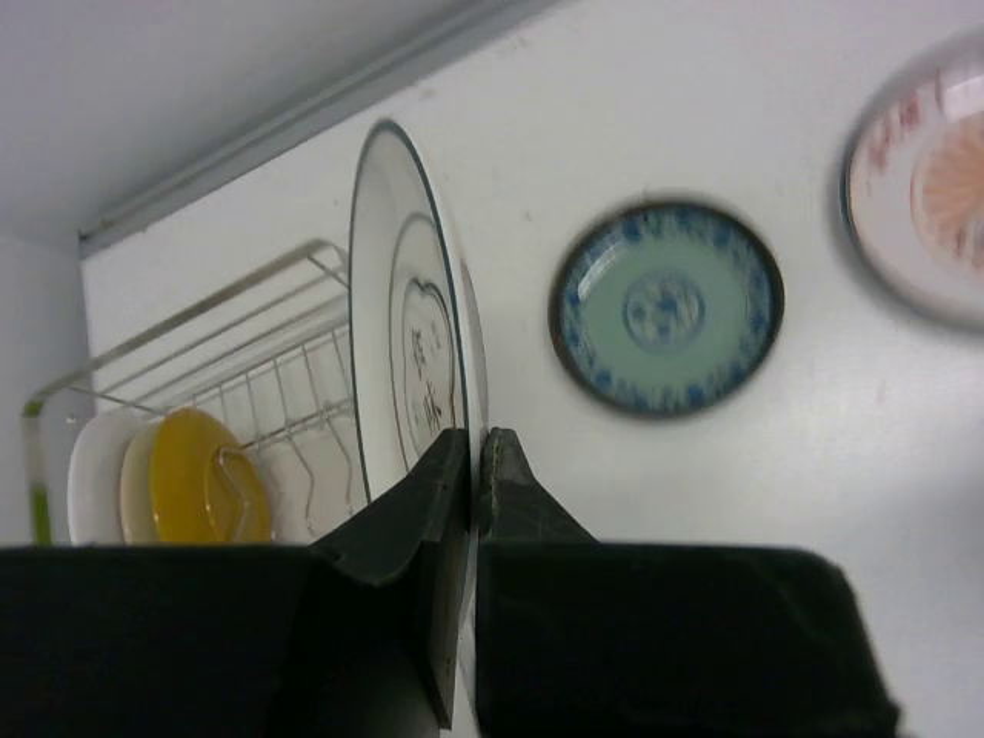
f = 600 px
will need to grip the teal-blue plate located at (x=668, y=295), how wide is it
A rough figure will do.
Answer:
15 centimeters
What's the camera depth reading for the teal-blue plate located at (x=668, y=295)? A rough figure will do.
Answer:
41 centimeters
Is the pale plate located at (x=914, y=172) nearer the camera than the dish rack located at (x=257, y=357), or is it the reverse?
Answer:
the pale plate
